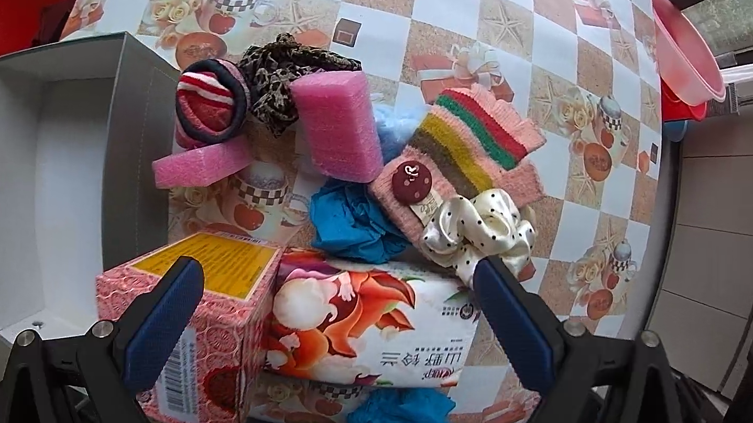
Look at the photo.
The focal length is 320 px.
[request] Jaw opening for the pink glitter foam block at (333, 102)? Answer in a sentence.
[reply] From the image, the width of the pink glitter foam block at (333, 102) is estimated at 4.6 cm.
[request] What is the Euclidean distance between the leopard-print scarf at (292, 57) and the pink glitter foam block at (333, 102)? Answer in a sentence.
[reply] The real-world distance between the leopard-print scarf at (292, 57) and the pink glitter foam block at (333, 102) is approximately 7.5 cm.
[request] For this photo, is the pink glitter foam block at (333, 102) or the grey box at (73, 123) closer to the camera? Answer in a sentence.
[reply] Of the grey box at (73, 123) and the pink glitter foam block at (333, 102), the one nearer the lens is the pink glitter foam block.
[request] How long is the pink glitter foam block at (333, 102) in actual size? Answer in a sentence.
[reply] The object referred to as the pink glitter foam block at (333, 102) is roughly 7.1 cm long.
